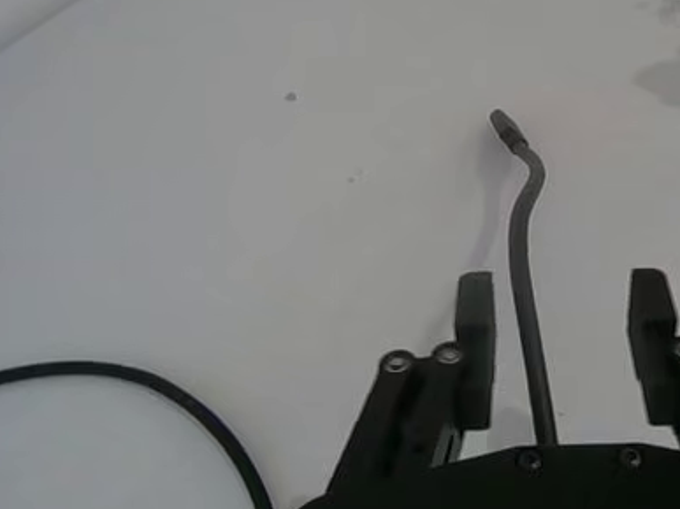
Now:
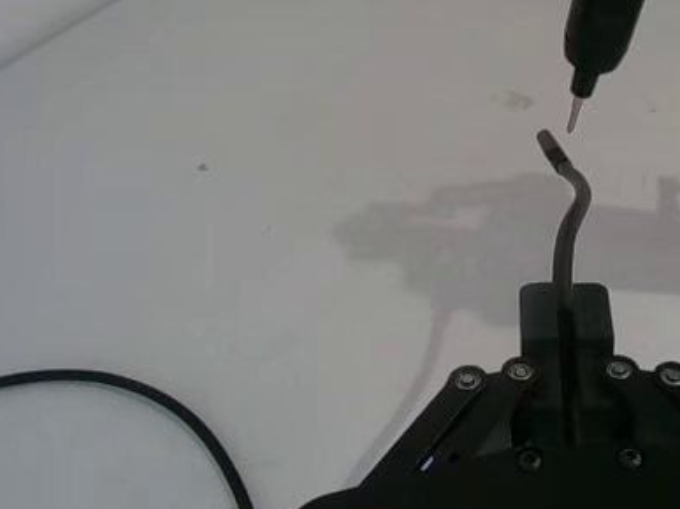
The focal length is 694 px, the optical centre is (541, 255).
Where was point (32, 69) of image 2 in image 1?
out of view
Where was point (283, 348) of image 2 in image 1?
[370, 307]
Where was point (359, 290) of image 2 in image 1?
[465, 234]
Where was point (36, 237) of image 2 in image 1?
[104, 169]
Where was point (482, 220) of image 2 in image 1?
[621, 146]
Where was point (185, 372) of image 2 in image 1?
[252, 334]
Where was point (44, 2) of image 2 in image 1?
out of view
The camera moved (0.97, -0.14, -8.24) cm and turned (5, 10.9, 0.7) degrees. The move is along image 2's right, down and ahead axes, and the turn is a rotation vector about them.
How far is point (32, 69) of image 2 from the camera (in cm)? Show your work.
Match in image 1: out of view, so can't triangulate
Estimated depth ≈ 42.4 cm
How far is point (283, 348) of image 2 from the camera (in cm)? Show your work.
Match in image 1: (370, 307)
Lens distortion: small
With the camera's turn undone = (370, 307) rotated by (-5, -10.9, -0.7) degrees = (219, 378)
Parallax in x = 219 - 283 = -64 px
Pixels from centre = 219 - 541 = -322 px
Depth = (focal length · move right - pixels from centre · move ahead) / parallax = (694 · 0.97 - (-322) · (-8.24)) / (-64) = (673.18 - 2653.28) / (-64) = -1980.1 / (-64) = 30.9 cm
